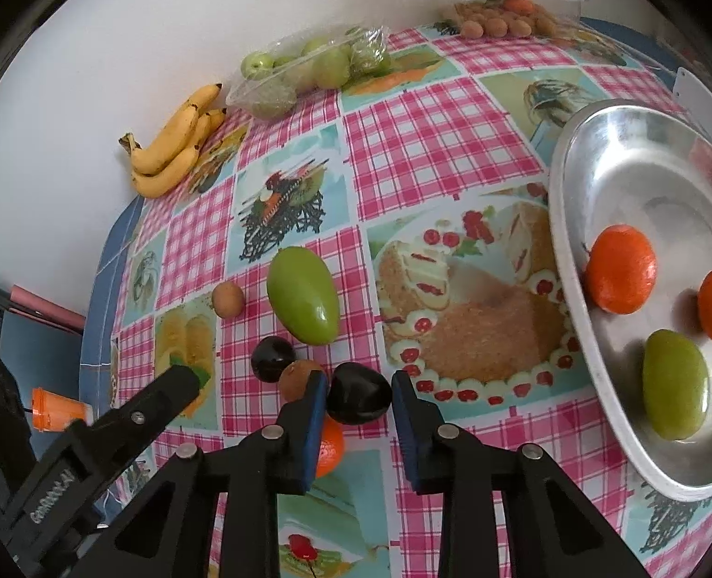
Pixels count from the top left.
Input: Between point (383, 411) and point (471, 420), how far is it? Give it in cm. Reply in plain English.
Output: The distance is about 4.1 centimeters.
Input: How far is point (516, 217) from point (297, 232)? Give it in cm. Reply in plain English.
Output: Roughly 13.9 centimeters.
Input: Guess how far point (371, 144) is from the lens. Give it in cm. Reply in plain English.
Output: I'd estimate 19.1 centimeters.
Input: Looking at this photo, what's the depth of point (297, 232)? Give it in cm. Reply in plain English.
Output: Point (297, 232) sits about 19.1 centimeters away.
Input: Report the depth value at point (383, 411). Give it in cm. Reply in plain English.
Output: Depth: 11.2 centimeters.
